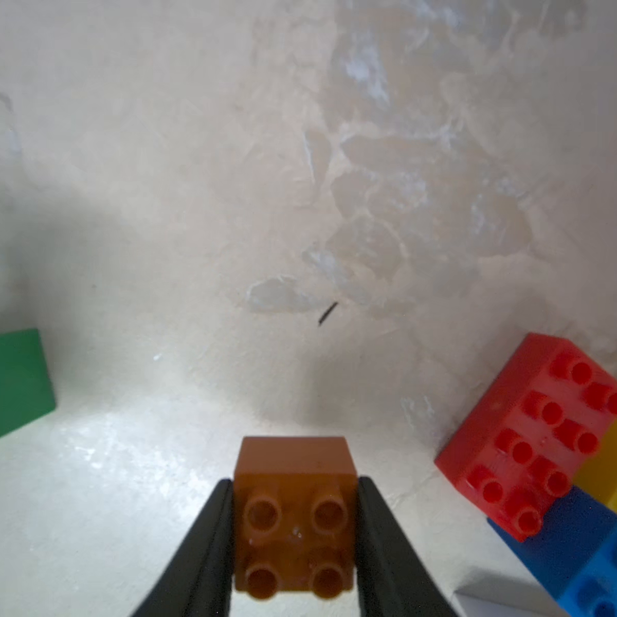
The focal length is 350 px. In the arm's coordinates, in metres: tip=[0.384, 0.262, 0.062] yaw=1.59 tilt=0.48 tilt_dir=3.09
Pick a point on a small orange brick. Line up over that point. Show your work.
Small orange brick: at (294, 528)
Spot straight below the gripper: (298, 503)
Error right in the image ≈ -0.001 m
Error up in the image ≈ 0.000 m
Image right, in the arm's axes = (cos(yaw), sin(yaw)) = (cos(1.59), sin(1.59)) = (-0.019, 1.000)
Image up, in the arm's axes = (-sin(yaw), cos(yaw)) = (-1.000, -0.019)
Move = error right × image right + error up × image up = -0.001 × (-0.019, 1.000) + 0.000 × (-1.000, -0.019) = (0.000, -0.001) m
New position = tip + move = (0.384, 0.262) + (0.000, -0.001) = (0.384, 0.261) m
Length of the move = √(0.000² + (-0.001)²) = 0.001 m
Lined up already (within 0.02 m)? 0.001 < 0.02, so yes
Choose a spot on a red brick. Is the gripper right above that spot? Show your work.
Red brick: at (528, 428)
Spot straight below the gripper: (298, 503)
Error right in the image ≈ 0.084 m
Error up in the image ≈ 0.010 m
Image right, in the arm's axes = (cos(yaw), sin(yaw)) = (cos(1.59), sin(1.59)) = (-0.019, 1.000)
Image up, in the arm's axes = (-sin(yaw), cos(yaw)) = (-1.000, -0.019)
Move = error right × image right + error up × image up = 0.084 × (-0.019, 1.000) + 0.010 × (-1.000, -0.019) = (-0.012, 0.084) m
New position = tip + move = (0.384, 0.262) + (-0.012, 0.084) = (0.372, 0.346) m
Length of the move = √((-0.012)² + 0.084²) = 0.085 m
Lined up (within 0.02 m)? 0.085 ≥ 0.02, so no
